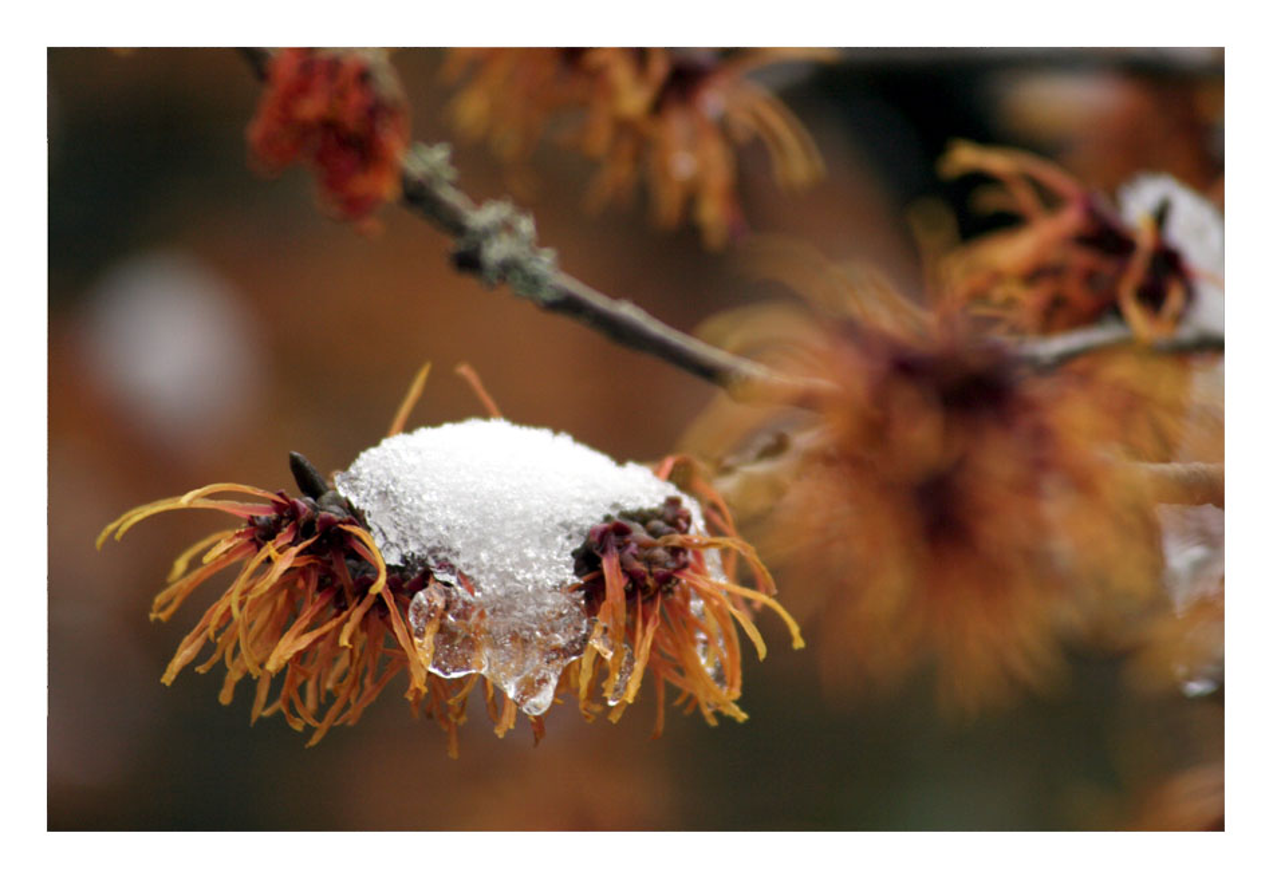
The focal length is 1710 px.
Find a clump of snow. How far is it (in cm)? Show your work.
Pixel: (497, 540)
Endpoints: (425, 427), (575, 655)
Apparent size = √((575 − 425)² + (655 − 427)²) = 273 px
Real size ≈ 2.1 cm
Depth = focal length × real size / apparent size = 1710 × 2.1 / 273 = 13.2 cm
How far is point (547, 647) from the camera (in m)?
0.131
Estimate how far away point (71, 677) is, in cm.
15.3
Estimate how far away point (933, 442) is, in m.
0.155
